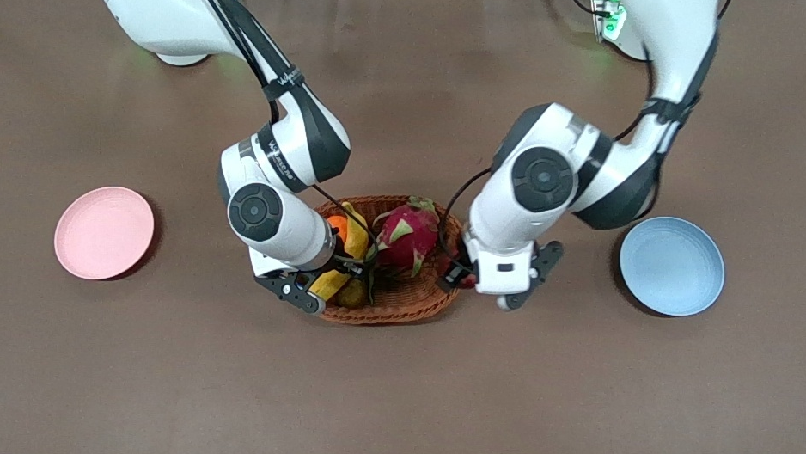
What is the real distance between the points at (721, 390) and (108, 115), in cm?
136.5
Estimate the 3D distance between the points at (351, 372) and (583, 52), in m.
0.88
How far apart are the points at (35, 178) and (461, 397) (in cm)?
99.5
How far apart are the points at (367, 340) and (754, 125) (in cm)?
94.1
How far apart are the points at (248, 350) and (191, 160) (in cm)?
43.6
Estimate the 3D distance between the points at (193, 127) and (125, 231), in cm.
26.7
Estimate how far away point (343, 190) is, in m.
1.18
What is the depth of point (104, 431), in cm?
101.5
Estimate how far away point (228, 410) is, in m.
1.03
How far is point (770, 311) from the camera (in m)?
1.08
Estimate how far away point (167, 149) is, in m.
1.23
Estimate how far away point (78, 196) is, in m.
1.17
